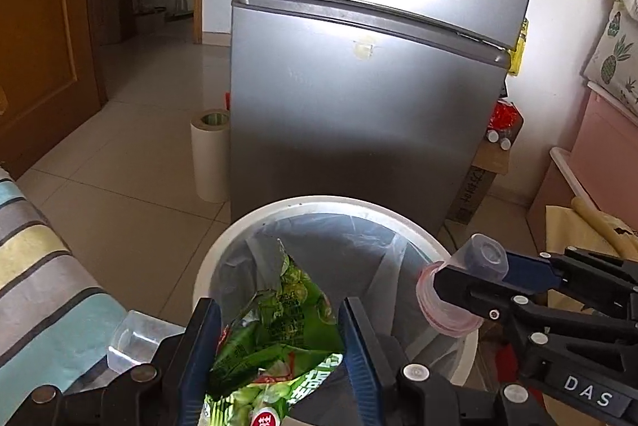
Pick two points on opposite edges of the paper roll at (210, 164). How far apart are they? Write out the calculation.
Physical size: about 27.0 cm
Edge pixels: (210, 110), (210, 202)
Size in the image = 202 - 110 = 92 px
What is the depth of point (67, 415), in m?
0.062
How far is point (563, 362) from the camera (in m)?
0.075
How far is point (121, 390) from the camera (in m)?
0.068
